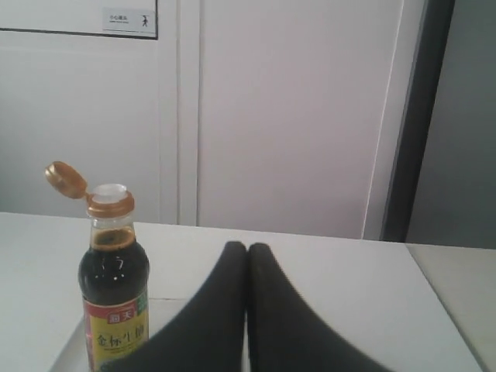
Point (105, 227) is 21 centimetres above the table.
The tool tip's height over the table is 30 centimetres.
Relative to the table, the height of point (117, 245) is 19 centimetres.
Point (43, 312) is 0 centimetres above the table.
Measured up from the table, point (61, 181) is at 25 centimetres.
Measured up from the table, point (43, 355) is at 0 centimetres.
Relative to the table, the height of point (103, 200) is 23 centimetres.
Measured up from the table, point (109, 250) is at 18 centimetres.
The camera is 37 centimetres above the table.
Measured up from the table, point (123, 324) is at 11 centimetres.
